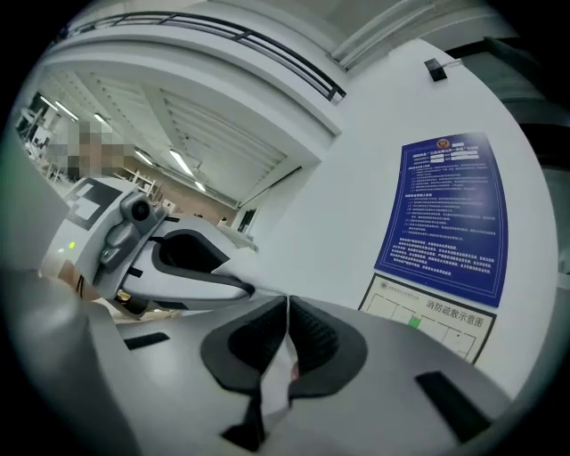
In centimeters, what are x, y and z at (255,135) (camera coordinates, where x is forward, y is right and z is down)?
(130.4, -38.1, -105.2)

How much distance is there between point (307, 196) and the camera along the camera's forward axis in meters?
0.868

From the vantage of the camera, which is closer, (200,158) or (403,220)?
(403,220)

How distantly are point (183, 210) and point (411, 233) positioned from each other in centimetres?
663.2

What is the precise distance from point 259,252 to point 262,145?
4.059 feet

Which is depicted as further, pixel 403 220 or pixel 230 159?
pixel 230 159

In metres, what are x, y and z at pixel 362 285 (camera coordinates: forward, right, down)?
(0.325, 0.197, 0.151)

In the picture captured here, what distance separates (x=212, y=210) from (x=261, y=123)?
5646 millimetres

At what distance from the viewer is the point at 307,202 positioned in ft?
2.719

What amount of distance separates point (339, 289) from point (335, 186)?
0.488 metres

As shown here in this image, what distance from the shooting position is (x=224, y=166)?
2.466 metres

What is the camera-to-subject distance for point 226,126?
125.7 cm

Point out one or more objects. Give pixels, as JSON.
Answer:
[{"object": "floor plan sheet", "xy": [436, 323]}, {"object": "poster", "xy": [450, 215]}]

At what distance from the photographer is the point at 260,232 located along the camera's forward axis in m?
1.466

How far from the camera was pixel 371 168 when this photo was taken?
47.1 cm

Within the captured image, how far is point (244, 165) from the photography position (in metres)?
2.112

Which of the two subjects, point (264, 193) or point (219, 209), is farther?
point (219, 209)

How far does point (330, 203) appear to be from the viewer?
0.616 m
